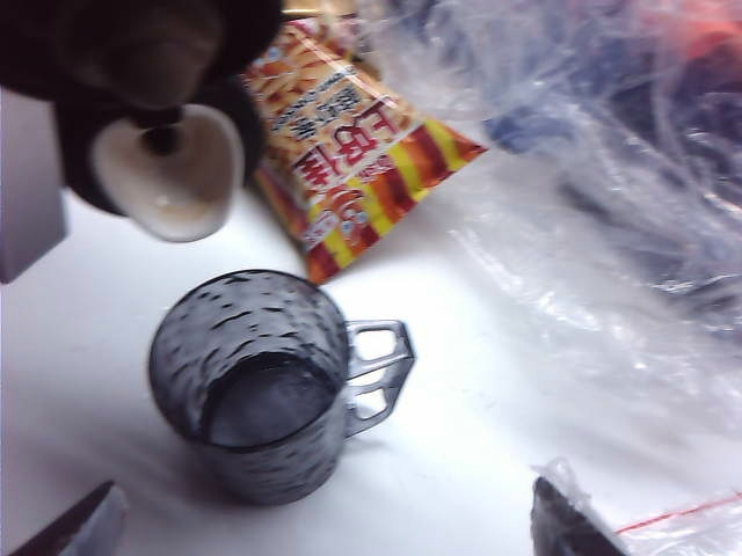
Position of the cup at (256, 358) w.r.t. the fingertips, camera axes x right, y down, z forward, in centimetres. (-5.4, 0.6, 18.0)
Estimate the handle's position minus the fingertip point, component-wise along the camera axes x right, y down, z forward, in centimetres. (1.7, 0.2, 14.0)
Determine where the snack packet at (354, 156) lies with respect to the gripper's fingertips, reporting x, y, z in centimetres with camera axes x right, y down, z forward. (-0.6, -11.1, 22.8)
